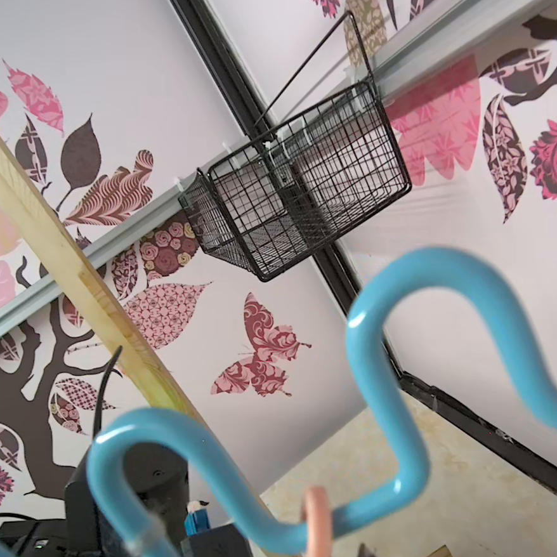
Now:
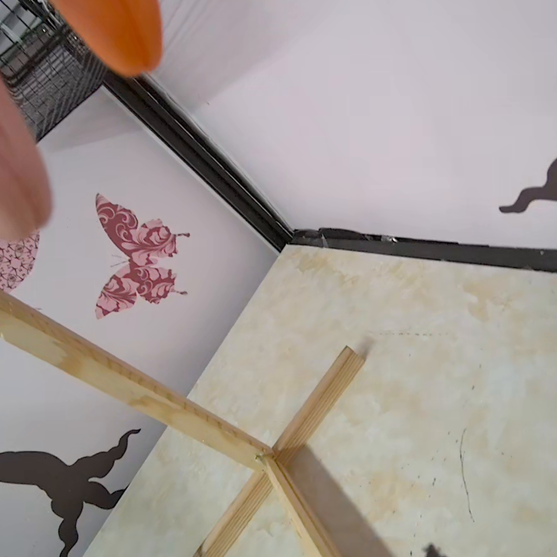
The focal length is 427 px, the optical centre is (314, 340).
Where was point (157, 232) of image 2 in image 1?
[285, 336]
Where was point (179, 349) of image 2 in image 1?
[267, 443]
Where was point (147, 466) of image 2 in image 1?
hidden
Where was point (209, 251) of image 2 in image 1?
[322, 366]
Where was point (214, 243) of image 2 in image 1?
[329, 361]
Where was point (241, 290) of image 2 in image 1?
[339, 408]
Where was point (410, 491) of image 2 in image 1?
out of view
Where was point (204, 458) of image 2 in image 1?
out of view
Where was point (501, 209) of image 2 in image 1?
out of view
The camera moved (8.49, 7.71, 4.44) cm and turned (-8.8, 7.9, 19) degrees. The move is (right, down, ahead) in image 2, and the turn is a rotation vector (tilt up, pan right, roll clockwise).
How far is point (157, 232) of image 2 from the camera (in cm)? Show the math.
Same point in image 1: (285, 336)
Lens distortion: small, but non-square pixels can throw off triangulation
Depth ≈ 68.6 cm
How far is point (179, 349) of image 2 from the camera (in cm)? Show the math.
Same point in image 1: (267, 443)
Lens distortion: small, but non-square pixels can throw off triangulation
Depth ≈ 74.0 cm
